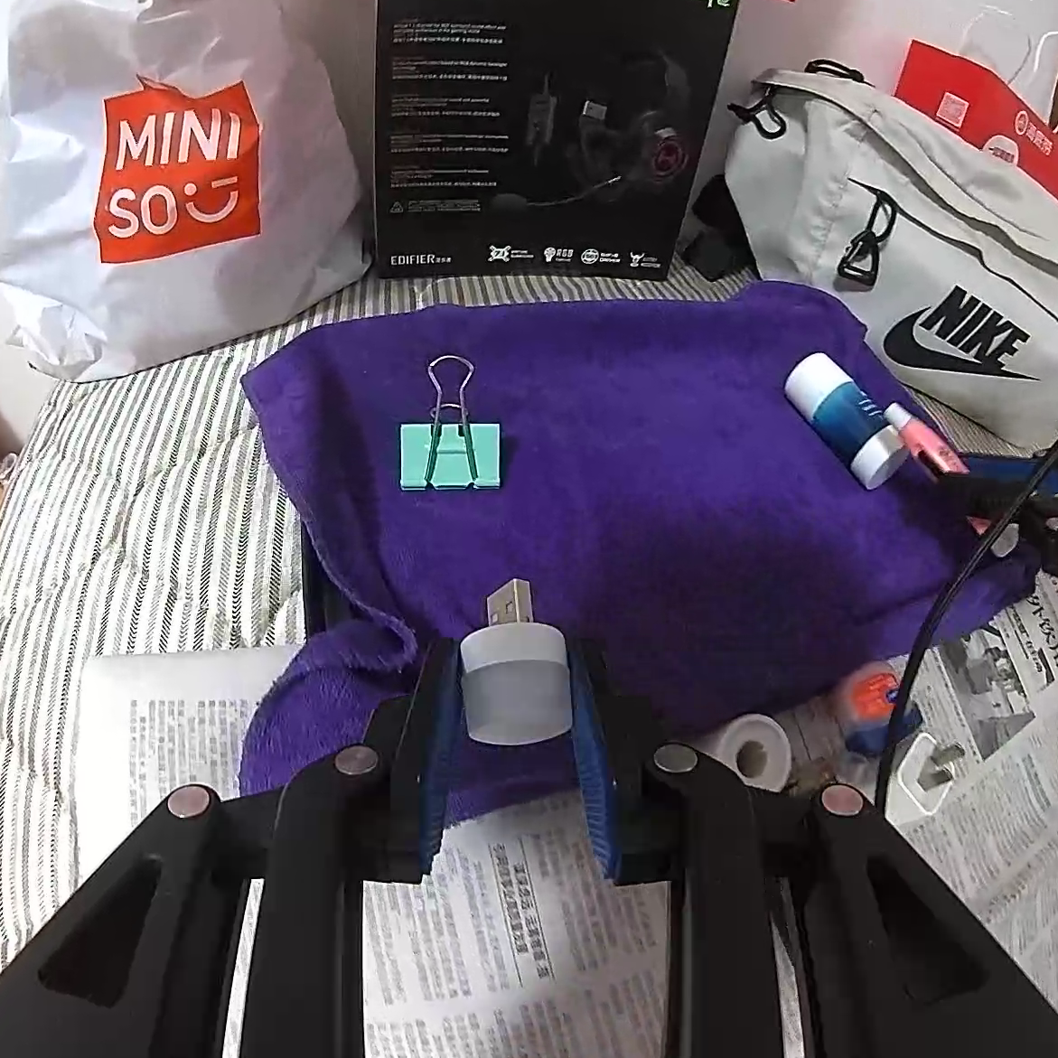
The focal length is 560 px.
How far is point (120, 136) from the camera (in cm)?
16.1
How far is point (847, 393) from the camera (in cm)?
25.3
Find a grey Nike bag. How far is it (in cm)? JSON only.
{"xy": [937, 293], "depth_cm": 27.0}
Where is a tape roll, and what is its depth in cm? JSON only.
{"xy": [753, 753], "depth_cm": 14.9}
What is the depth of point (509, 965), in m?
0.13
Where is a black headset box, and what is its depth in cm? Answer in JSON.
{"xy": [539, 112], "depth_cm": 26.2}
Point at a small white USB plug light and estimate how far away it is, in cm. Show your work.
Position in the image: (517, 686)
Endpoints: (462, 668), (566, 658)
Apparent size = sqrt((566 - 462)^2 + (668 - 658)^2) = 104 px
Real size ≈ 2.2 cm
Depth = focal length * real size / apparent size = 560 * 2.2 / 104 = 11.8 cm
